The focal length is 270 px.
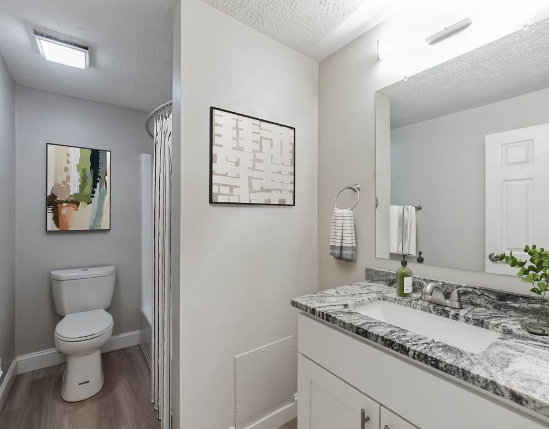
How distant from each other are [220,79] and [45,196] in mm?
2020

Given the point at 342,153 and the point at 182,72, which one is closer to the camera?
the point at 182,72

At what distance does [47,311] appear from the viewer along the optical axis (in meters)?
2.40

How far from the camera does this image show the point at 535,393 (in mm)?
591

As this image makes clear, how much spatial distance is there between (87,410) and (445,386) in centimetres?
227

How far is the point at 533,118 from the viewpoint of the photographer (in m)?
1.04

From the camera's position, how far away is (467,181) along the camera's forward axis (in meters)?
1.21

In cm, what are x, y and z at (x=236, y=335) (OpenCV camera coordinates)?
(-22, 69, 155)

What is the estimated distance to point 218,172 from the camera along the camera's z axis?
1.45m

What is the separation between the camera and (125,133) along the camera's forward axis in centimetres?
273

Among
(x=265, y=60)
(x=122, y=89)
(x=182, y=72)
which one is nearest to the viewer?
(x=182, y=72)

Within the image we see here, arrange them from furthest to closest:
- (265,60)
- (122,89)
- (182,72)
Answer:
(122,89), (265,60), (182,72)

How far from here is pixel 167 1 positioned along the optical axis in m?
1.38

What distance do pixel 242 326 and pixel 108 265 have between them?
1.80 m

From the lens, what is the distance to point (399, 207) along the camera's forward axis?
4.80ft

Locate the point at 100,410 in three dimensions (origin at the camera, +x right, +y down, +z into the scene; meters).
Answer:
(-1.20, 1.35, 1.86)

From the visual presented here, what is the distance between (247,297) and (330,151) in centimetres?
109

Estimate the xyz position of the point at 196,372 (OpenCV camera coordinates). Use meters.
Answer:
(-0.41, 0.82, 1.40)

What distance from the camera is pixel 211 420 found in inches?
56.9

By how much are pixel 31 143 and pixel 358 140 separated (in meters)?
2.69

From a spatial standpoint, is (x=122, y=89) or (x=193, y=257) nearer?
(x=193, y=257)

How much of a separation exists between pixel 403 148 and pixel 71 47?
2120 mm
